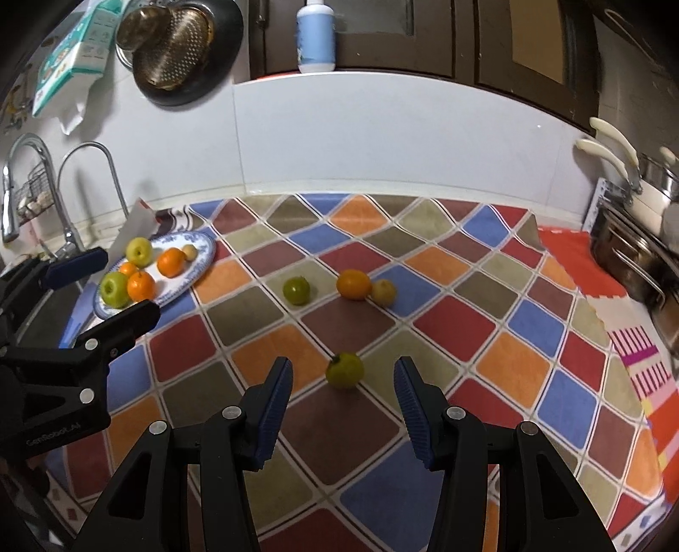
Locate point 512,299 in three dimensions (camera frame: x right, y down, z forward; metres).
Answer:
(0.204, 0.008, 0.268)

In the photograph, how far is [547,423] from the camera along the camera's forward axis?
0.150 m

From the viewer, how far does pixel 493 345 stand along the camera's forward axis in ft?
0.721

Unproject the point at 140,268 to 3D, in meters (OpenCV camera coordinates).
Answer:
(-0.320, -0.037, 0.322)

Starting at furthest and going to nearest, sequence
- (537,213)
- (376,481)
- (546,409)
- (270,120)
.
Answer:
(537,213) > (270,120) > (546,409) > (376,481)

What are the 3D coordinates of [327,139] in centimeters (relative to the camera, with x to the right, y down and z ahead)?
(-2.4, -23.9, 36.0)

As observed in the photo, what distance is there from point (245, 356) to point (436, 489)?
7.32 inches

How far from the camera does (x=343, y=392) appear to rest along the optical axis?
192mm

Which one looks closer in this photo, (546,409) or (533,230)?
(546,409)

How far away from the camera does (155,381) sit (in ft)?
0.614

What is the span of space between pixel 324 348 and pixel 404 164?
1.054 feet

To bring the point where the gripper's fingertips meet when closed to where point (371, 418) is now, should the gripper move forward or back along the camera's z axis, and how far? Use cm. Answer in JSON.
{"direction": "forward", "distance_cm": 4.5}

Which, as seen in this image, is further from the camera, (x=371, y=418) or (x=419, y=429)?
(x=371, y=418)

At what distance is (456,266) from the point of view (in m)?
0.316

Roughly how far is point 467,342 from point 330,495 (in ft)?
0.582

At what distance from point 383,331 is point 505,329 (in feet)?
0.433

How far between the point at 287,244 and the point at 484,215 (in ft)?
1.057

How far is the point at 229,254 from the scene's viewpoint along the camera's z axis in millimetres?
343

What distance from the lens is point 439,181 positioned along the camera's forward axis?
394mm

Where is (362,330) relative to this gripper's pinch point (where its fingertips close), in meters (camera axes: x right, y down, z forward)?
(0.017, -0.001, 0.111)

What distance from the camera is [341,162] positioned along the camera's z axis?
38.5 centimetres

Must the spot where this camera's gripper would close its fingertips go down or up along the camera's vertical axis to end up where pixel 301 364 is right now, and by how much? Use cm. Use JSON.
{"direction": "down", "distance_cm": 2.4}

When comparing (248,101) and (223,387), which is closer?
(223,387)

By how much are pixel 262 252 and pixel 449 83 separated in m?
0.384

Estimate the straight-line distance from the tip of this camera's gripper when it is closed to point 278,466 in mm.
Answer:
94

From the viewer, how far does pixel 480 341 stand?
0.736 ft

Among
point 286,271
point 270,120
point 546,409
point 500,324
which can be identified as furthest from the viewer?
point 270,120
